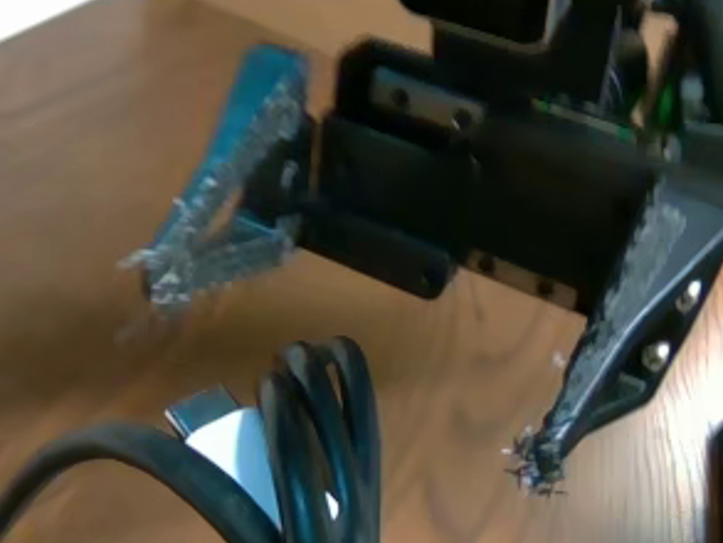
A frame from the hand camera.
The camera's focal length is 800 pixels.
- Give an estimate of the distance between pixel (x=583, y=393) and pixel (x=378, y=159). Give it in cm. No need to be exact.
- 11 cm
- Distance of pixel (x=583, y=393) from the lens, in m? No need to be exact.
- 0.17 m
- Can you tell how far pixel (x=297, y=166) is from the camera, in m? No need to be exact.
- 0.24 m
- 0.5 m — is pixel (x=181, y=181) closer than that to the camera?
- no
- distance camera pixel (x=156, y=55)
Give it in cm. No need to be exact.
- 86 cm
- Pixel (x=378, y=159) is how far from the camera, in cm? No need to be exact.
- 25 cm
